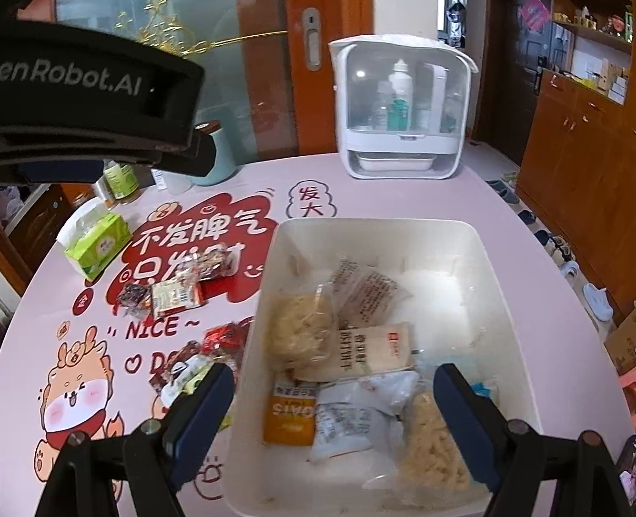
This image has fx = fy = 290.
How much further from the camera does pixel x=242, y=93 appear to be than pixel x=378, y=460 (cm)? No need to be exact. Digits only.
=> 42
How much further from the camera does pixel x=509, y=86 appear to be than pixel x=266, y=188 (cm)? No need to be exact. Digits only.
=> 151
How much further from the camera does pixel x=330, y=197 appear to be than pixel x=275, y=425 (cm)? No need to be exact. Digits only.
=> 31
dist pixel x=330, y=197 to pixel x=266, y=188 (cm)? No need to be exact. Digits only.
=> 15
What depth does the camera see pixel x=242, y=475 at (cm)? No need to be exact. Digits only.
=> 18
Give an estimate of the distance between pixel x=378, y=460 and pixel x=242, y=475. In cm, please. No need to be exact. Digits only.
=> 13
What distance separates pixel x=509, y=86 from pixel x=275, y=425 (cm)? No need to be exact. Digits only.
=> 334
